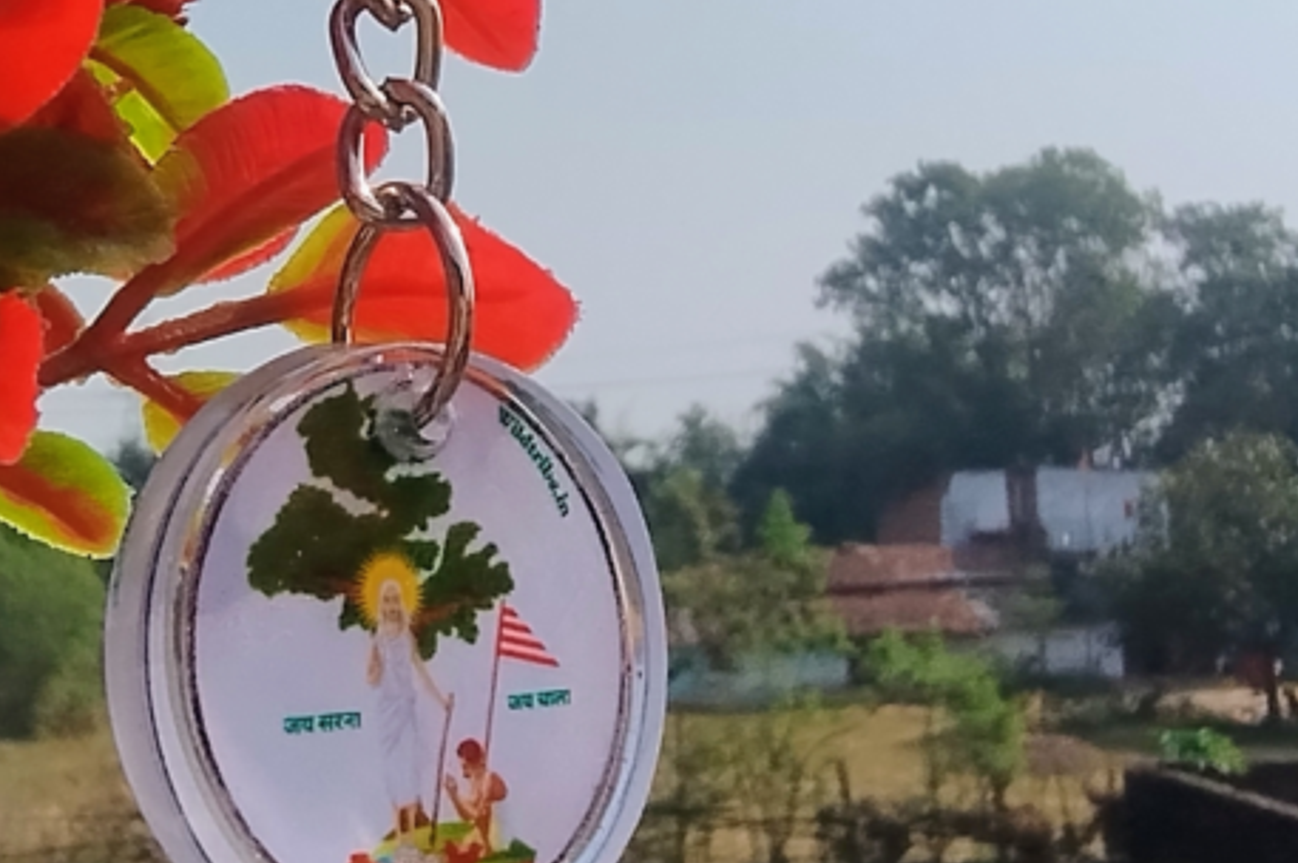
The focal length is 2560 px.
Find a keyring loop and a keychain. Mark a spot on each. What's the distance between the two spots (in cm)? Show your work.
Keyring loop: pixel (450, 273), depth ≈ 16.3 cm
Keychain: pixel (390, 546), depth ≈ 16.7 cm
Offset across the image ≈ 1.8 cm
Depth offset = 16.7 − 16.3 = 0.4 cm
Distance = √(offset across the image² + depth offset²) = √(1.8² + 0.4²) = 1.8 cm
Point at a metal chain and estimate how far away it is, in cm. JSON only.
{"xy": [393, 9], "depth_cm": 16.4}
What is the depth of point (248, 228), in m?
0.19
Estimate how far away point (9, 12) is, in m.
0.15
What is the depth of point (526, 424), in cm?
17.1
